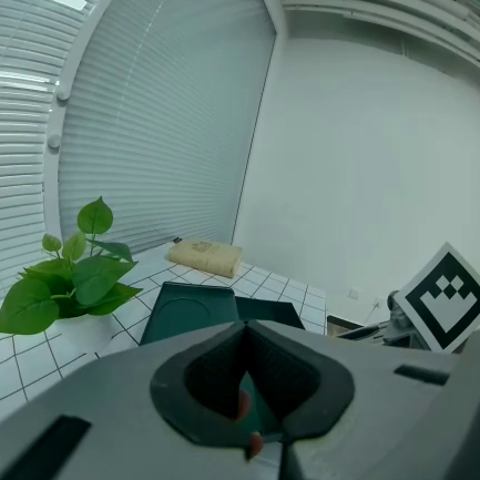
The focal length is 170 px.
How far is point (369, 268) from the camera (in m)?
1.08
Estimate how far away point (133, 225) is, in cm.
51.9
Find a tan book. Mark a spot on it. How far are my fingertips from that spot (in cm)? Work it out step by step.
Where the fingertips would meet: pixel (252, 317), depth ≈ 11.0 cm
Tan book: pixel (204, 254), depth ≈ 52.0 cm
Forward = object depth - fingertip depth = 52.0 - 11.0 = 41.0 cm
Right of the fingertips ≈ -12.3 cm
Down from the fingertips ≈ -1.1 cm
Straight-line distance = sqrt(forward^2 + right^2 + down^2) = sqrt(41.0^2 + (-12.3)^2 + (-1.1)^2) = 42.8 cm
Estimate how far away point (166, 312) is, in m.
0.24
